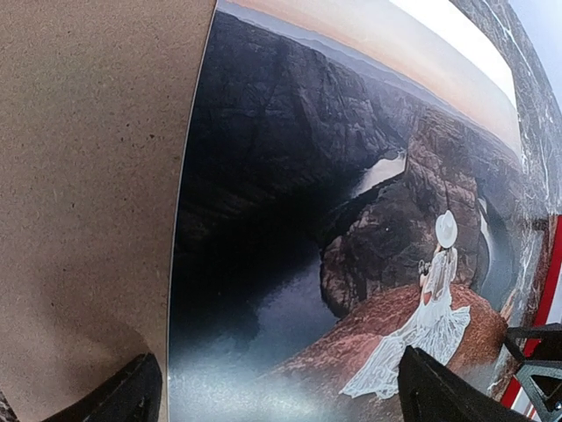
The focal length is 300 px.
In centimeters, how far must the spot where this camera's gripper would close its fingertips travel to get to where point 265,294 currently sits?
3.1

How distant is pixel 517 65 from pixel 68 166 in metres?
0.415

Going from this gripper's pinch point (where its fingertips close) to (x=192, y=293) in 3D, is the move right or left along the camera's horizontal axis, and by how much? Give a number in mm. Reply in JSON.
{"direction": "left", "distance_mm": 31}

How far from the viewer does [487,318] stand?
0.641 ft

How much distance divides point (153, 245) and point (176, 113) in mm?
45

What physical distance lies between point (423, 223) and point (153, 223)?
13.4 centimetres

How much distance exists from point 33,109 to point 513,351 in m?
0.404

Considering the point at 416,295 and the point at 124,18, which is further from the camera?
the point at 416,295

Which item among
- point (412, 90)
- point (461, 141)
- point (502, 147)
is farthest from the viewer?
point (502, 147)

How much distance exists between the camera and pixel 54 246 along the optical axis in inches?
3.17

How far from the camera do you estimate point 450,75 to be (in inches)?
6.46

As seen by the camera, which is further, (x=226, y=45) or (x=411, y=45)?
(x=411, y=45)

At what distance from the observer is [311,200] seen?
12.1cm

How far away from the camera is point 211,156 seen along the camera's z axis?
103 mm

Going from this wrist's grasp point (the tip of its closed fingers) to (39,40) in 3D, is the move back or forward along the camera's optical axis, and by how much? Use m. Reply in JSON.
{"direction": "back", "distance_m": 0.021}

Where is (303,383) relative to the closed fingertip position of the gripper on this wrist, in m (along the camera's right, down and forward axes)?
(0.011, 0.025, 0.031)

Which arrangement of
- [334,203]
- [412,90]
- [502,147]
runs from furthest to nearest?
[502,147], [412,90], [334,203]

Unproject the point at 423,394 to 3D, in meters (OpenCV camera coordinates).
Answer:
(0.046, 0.056, 0.073)

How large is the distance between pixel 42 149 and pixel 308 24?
11.9 cm

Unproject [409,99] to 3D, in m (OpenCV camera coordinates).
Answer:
(0.074, -0.061, 0.145)

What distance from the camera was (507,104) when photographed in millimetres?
210

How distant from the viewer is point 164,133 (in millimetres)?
95

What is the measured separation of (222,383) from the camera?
0.107 meters

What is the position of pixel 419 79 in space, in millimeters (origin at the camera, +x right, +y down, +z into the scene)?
(84, -76, 149)

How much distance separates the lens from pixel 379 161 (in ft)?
0.446

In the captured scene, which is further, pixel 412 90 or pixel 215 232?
pixel 412 90

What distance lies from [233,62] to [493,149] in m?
0.206
